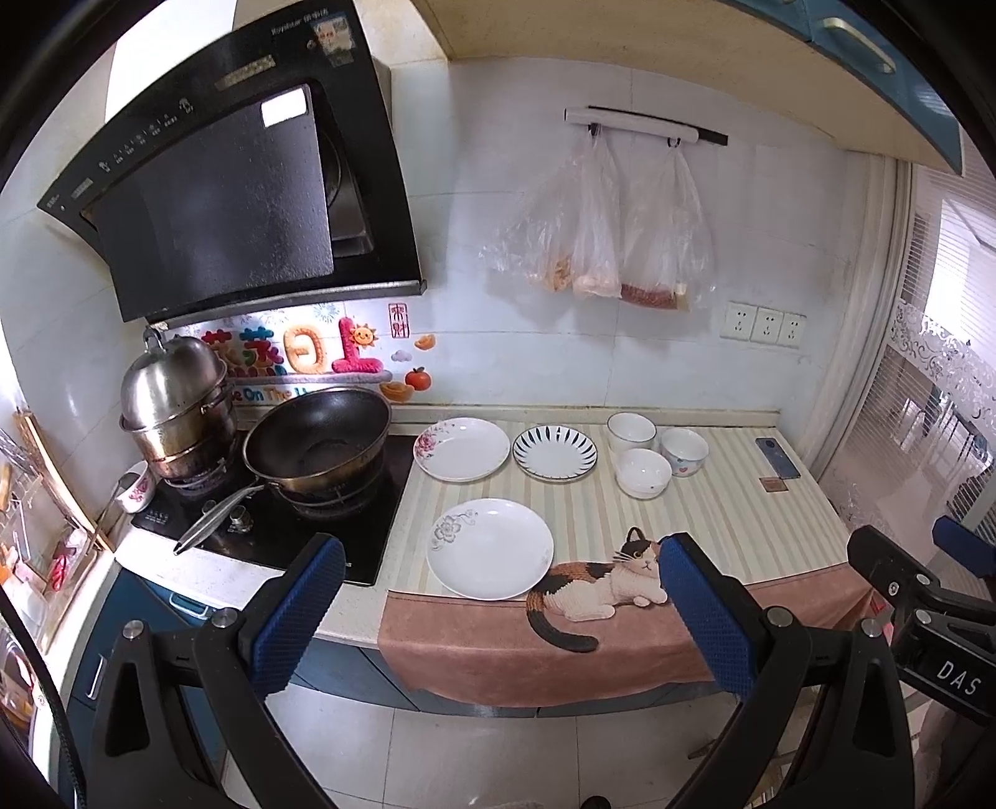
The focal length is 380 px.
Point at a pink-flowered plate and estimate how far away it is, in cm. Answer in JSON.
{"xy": [462, 448], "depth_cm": 84.1}
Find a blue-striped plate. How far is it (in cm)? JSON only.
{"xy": [553, 452], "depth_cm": 82.9}
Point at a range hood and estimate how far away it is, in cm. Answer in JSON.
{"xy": [236, 206], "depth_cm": 41.9}
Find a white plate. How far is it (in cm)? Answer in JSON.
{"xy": [491, 548], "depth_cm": 62.2}
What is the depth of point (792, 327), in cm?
72.8
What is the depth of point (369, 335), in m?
0.806
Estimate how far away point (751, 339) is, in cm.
76.2
